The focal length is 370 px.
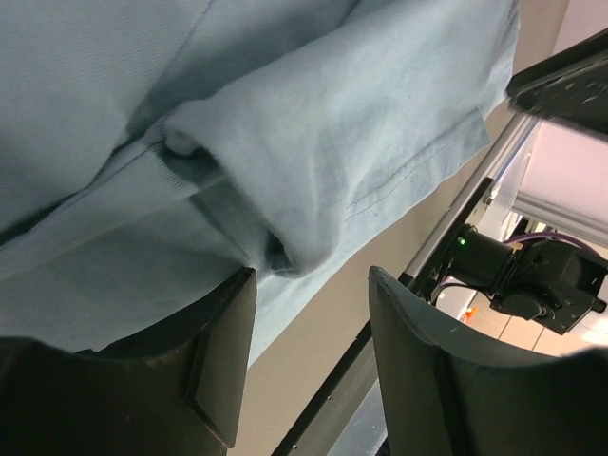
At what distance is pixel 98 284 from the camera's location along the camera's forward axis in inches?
4.06

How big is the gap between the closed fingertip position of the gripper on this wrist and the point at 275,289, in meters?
0.03

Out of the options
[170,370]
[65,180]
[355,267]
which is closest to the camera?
[170,370]

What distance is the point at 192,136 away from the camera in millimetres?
90

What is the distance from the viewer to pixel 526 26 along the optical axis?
0.32m

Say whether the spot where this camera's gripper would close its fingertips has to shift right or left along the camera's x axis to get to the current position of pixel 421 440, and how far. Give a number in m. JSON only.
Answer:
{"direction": "right", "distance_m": 0.023}

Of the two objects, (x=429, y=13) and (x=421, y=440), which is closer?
(x=421, y=440)

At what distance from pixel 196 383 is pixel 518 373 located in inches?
2.34

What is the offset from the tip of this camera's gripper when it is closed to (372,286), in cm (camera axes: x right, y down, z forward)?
(2.3, 0.2, -1.1)

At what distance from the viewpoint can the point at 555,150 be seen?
63.8 centimetres

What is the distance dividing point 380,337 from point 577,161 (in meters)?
0.69

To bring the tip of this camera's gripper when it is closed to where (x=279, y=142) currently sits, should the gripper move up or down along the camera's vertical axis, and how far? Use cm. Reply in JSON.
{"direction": "up", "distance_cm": 4.5}

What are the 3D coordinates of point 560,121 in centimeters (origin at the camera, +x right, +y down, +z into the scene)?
(14.0, -6.0, 20.5)

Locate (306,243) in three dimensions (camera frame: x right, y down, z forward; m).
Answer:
(-0.001, 0.005, 0.135)

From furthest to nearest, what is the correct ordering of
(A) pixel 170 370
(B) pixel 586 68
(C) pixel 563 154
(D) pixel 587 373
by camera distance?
(C) pixel 563 154, (B) pixel 586 68, (A) pixel 170 370, (D) pixel 587 373

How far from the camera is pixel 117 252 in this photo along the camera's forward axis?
104mm

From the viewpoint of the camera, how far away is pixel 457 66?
0.642 ft

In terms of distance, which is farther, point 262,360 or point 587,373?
point 262,360

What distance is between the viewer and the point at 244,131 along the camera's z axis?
100 mm

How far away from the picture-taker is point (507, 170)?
1.739 feet

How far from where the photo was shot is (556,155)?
644mm

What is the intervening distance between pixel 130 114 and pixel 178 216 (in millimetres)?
35

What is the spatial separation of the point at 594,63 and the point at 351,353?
0.29 meters

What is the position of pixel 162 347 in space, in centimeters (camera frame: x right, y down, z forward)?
(-2.8, 2.3, 7.1)

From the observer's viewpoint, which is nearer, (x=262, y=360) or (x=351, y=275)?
(x=262, y=360)

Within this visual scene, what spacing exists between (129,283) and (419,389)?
3.40 inches

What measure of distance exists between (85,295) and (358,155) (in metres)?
0.11
